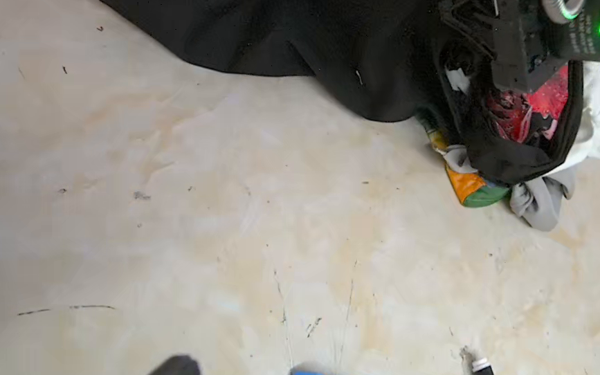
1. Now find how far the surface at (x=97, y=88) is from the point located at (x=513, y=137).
35 cm.
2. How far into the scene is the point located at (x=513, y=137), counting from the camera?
39 cm.
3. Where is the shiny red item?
It is in the black bag at the upper right.
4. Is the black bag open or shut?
open
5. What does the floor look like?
pale cream with tan marbling
